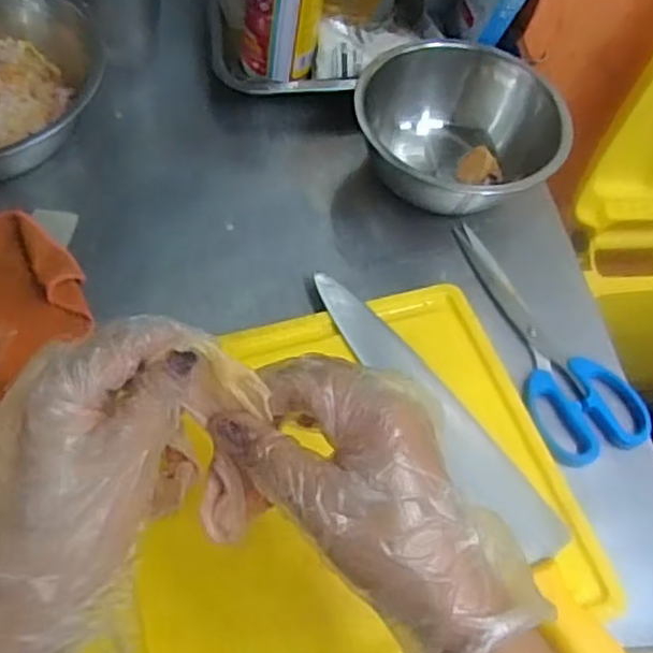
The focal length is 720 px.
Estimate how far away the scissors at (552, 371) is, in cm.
55.4
